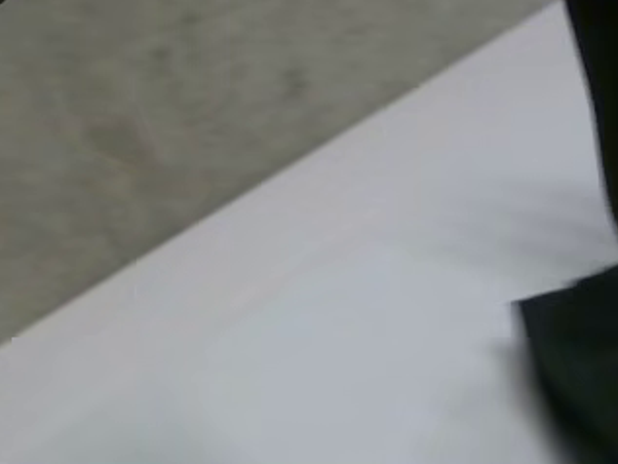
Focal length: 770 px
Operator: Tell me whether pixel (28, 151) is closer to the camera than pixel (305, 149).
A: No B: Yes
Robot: B
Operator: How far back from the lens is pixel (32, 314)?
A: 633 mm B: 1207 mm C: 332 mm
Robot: A
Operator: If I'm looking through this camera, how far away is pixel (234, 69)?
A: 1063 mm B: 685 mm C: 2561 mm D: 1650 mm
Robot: B
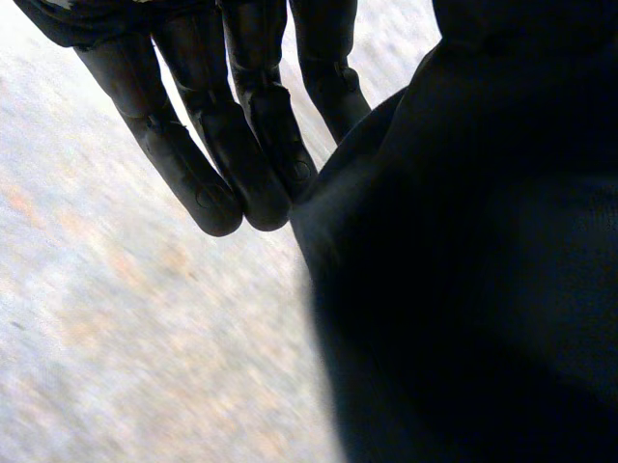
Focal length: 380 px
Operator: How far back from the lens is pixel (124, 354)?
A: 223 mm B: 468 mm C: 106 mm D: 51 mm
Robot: B
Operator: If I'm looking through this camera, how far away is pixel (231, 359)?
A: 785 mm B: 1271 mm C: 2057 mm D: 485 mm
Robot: D
